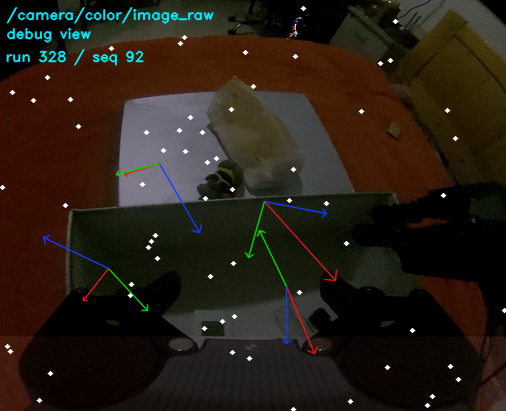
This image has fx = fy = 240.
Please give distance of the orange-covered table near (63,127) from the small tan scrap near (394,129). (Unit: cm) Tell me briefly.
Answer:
About 75.7 centimetres, straight-line.
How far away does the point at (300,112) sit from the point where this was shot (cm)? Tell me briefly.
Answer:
About 40.9 centimetres from the camera.
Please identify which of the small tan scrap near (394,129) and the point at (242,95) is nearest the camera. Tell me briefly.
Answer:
I'd say the point at (242,95).
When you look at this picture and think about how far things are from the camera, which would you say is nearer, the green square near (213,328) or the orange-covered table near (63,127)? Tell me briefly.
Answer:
Pretty sure it's the green square.
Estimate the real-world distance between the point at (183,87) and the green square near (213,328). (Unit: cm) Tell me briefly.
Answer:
41.7 centimetres
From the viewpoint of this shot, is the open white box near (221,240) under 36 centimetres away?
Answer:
Yes
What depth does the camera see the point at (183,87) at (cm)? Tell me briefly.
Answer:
Roughly 39.4 centimetres from the viewpoint.
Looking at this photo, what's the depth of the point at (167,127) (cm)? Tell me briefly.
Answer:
It's roughly 32.6 centimetres from the lens.
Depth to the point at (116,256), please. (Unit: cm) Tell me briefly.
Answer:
Somewhere near 25.7 centimetres.
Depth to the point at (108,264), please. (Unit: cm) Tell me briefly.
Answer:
I'd estimate 24.0 centimetres.
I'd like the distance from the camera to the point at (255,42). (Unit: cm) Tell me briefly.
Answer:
Approximately 52.6 centimetres.
